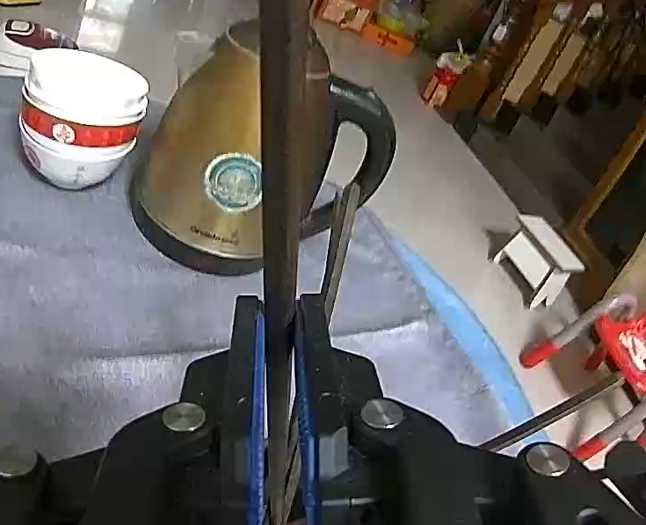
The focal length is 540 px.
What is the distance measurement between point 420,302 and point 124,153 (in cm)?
34.5

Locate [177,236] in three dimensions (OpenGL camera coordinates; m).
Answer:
(-0.125, 0.021, -0.455)

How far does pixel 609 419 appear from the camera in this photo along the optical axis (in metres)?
1.590

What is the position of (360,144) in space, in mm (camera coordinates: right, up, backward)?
(173, 523, -2376)

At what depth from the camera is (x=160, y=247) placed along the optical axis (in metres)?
0.470

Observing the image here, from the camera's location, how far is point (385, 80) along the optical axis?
3.280m

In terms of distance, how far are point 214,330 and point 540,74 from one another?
3165 millimetres

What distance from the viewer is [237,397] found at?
9.3 cm

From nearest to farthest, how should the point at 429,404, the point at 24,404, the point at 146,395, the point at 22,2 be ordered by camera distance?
the point at 24,404
the point at 146,395
the point at 429,404
the point at 22,2

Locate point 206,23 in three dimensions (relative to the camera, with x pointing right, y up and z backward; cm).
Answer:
(-64.6, 132.9, -275.6)

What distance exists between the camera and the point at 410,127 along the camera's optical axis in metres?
2.805

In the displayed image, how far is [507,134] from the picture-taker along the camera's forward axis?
2999 millimetres

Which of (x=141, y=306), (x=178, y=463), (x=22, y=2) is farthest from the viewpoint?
(x=22, y=2)

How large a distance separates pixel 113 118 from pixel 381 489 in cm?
41.6

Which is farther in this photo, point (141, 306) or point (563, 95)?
point (563, 95)

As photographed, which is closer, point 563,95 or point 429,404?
point 429,404

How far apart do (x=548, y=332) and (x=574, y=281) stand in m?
0.429

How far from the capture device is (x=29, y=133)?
412 mm

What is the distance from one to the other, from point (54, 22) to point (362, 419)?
2526 millimetres

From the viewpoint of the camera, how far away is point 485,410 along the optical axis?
48.4 centimetres

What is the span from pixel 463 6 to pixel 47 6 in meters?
3.550

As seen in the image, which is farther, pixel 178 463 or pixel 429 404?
pixel 429 404

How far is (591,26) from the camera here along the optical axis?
9.421ft
